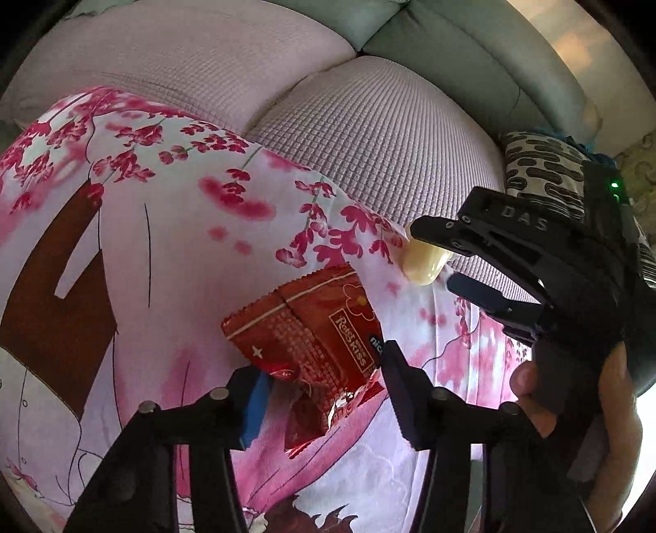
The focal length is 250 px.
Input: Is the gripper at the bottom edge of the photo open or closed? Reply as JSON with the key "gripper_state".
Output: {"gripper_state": "open"}
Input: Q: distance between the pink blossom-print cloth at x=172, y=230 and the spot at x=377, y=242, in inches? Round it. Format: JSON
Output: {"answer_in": 5}
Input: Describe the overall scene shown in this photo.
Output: A red shiny packet lies on a white and pink cloth printed with blossoms and cartoon-style artwork, with black gripper jaws reaching toward it. Behind it are ribbed pale pink and smooth grey-green cushioned surfaces. On the right, a hand holds another black device marked DAS.
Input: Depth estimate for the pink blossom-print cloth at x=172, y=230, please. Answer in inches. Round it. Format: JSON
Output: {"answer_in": 5}
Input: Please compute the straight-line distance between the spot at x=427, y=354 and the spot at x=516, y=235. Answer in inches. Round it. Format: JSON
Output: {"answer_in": 5}
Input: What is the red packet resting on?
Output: A pink and white printed cloth
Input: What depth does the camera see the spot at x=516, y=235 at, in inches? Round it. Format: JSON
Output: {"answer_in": 3}
